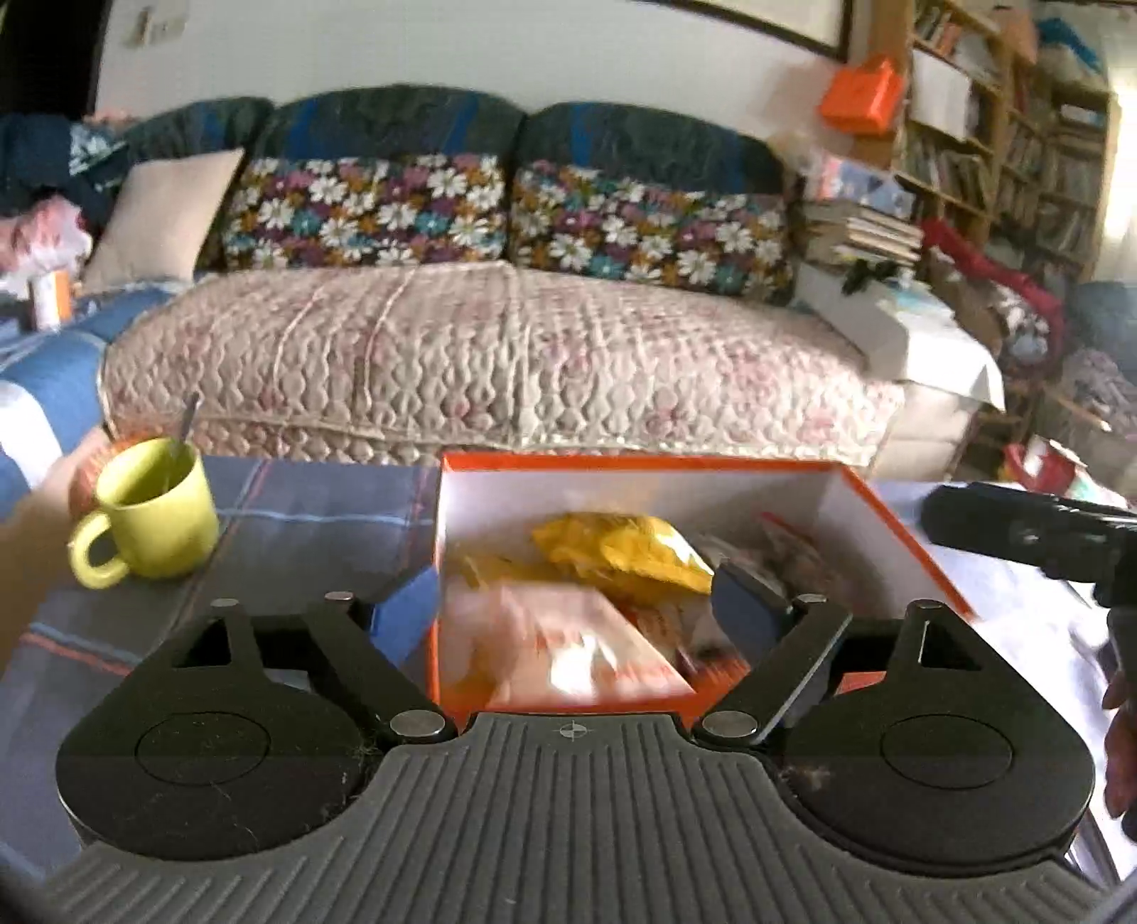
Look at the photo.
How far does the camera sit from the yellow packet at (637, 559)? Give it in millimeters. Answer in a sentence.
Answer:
From where the picture was taken, the yellow packet at (637, 559) is about 275 mm away.
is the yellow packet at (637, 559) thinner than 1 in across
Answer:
Nope
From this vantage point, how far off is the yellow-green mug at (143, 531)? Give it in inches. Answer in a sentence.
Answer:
The yellow-green mug at (143, 531) appears at a camera distance of 10.4 in.
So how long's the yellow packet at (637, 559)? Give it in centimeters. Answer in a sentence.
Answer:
The estimated length of the yellow packet at (637, 559) is 9.0 cm.
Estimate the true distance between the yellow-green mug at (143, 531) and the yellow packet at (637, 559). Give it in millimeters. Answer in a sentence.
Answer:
The vector from the yellow-green mug at (143, 531) to the yellow packet at (637, 559) has a length of 325 mm.
